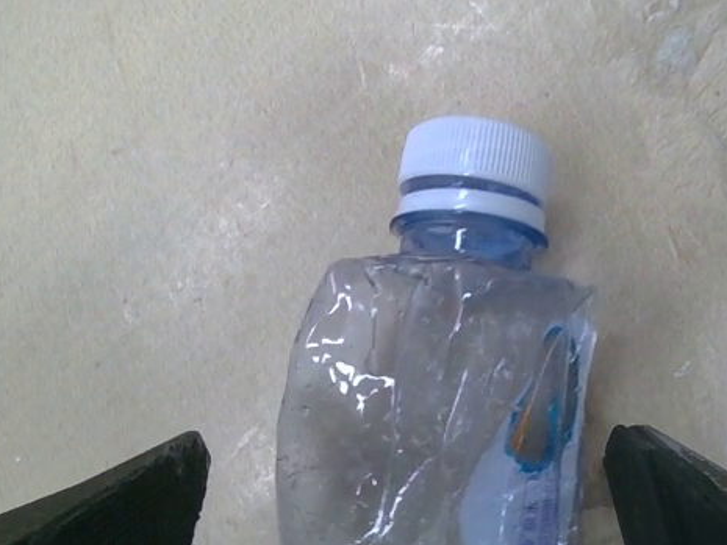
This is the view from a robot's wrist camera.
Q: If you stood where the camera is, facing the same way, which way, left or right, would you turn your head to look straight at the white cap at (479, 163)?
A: right
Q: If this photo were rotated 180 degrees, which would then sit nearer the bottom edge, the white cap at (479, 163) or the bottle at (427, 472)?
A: the white cap
